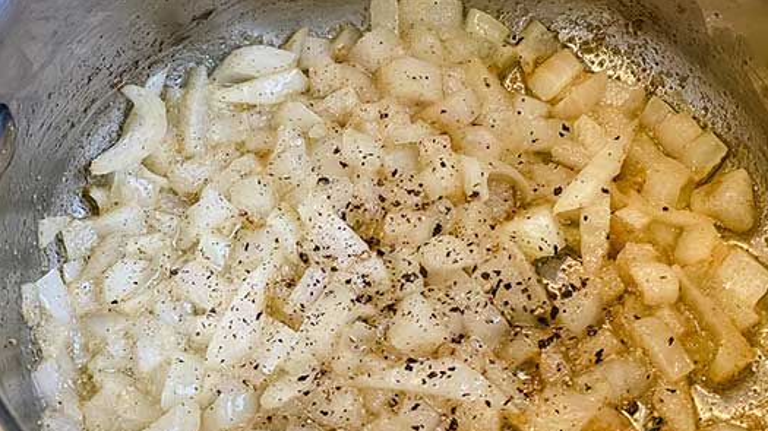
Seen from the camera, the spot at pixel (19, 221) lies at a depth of 35.0 cm.
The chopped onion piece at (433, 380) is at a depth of 33.5 cm.
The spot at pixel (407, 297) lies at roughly 35.0 cm from the camera.
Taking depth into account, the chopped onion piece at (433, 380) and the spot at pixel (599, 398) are 3.0 cm apart.
